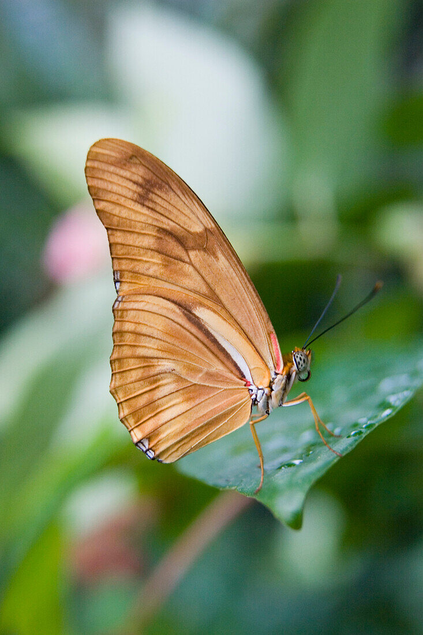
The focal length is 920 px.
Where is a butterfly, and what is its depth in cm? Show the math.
Position in the image: (184, 314)
Opposite edges: (118, 139), (258, 489)
Size in the image = √((258 − 118)² + (489 − 139)²) = 377 px
Actual size ≈ 5.3 cm
Depth = focal length × actual size / size in the image = 920 × 5.3 / 377 = 12.9 cm
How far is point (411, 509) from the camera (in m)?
0.159
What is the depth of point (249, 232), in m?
0.172
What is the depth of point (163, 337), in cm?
13.3
